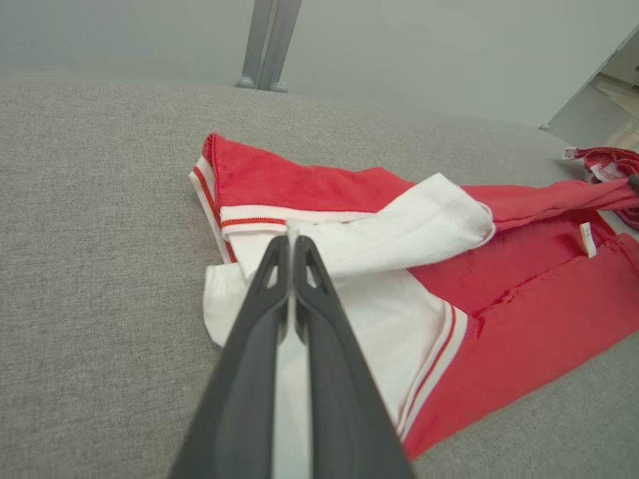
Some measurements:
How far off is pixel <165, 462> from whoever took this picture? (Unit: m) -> approx. 0.13 m
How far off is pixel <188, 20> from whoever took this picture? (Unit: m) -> approx. 0.51 m
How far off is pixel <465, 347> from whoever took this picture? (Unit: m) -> approx. 0.20 m
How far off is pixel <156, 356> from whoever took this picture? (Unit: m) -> approx. 0.15 m
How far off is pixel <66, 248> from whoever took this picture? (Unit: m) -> approx. 0.16 m
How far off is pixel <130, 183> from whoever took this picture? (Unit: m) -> approx. 0.20 m
